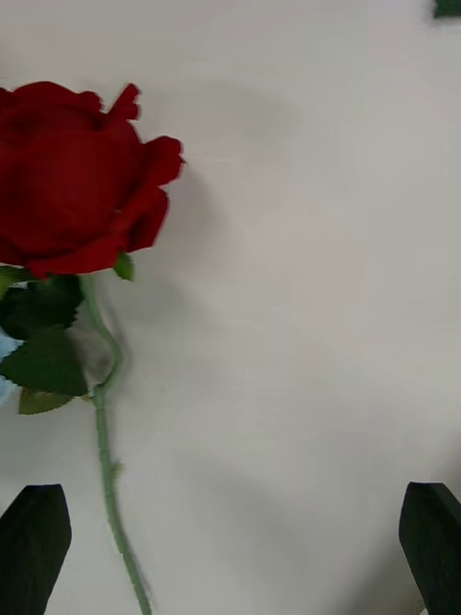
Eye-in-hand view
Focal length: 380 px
Query: Which is closer to the camera if you compare pixel column 252, row 223 and pixel column 148, row 384? Return JSON.
Result: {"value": "pixel column 252, row 223"}
Query: Which is closer to the camera if you compare pixel column 61, row 577 and pixel column 306, row 362? Return JSON.
Result: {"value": "pixel column 306, row 362"}
Query: Which is closer to the camera if you compare pixel column 254, row 500 and pixel column 424, row 58? Return JSON.
Result: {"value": "pixel column 424, row 58"}
Query: What's the camera's distance to pixel column 310, row 305? Give it in cm. Return JSON.
Result: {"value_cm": 18.7}
